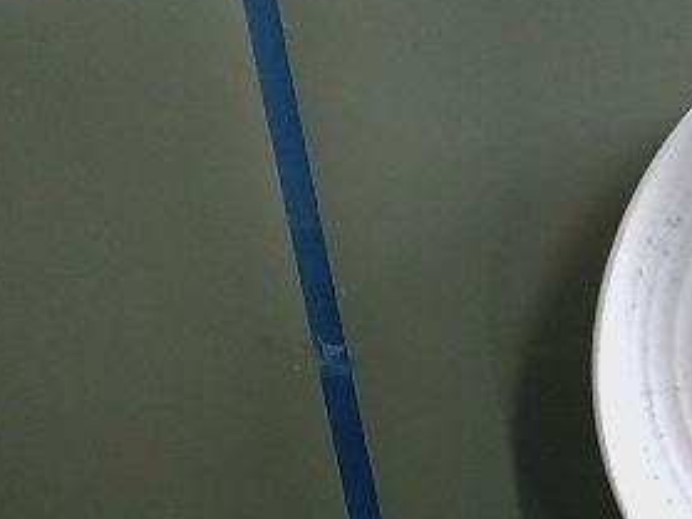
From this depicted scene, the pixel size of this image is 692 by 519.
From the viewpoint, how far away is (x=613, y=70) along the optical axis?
34.2cm

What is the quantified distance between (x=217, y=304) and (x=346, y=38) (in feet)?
0.29

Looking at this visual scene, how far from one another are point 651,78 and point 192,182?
142 mm

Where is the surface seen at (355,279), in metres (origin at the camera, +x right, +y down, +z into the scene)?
(0.003, 0.006, 0.352)

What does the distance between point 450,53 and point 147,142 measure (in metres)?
0.09

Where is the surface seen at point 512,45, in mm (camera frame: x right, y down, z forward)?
(50, -64, 342)

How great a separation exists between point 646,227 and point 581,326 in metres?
0.04

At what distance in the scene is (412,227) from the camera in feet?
1.15

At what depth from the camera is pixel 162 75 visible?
0.34 metres

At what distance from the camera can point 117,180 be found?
0.35 metres

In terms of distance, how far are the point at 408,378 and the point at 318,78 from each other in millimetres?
95

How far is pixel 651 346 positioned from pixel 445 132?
89mm

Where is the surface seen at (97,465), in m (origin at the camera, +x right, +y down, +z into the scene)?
(-0.075, 0.062, 0.359)

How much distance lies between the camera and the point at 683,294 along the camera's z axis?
0.34 m

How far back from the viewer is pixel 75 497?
1.184 feet

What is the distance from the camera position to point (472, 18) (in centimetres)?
34.1

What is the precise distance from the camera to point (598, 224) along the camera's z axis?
0.35 m

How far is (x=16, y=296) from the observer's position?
353 millimetres
